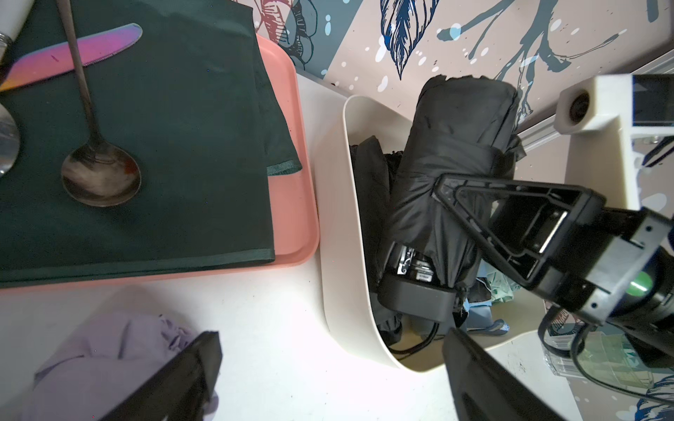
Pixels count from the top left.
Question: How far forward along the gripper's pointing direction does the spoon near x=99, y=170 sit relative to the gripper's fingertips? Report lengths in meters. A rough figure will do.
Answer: 0.08 meters

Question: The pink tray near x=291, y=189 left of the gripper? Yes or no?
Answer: yes

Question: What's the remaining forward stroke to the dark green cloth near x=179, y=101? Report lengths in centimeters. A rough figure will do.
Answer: 16 centimeters

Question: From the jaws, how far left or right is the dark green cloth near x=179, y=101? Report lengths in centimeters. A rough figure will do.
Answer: 14 centimeters to the left

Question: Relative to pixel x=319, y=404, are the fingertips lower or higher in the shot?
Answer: higher

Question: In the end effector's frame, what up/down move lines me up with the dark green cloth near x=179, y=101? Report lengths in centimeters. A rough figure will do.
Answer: 7 centimeters up

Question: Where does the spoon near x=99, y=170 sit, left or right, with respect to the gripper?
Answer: left

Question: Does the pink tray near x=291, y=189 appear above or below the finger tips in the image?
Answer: above

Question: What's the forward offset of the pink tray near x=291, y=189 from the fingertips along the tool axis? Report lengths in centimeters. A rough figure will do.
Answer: 17 centimeters

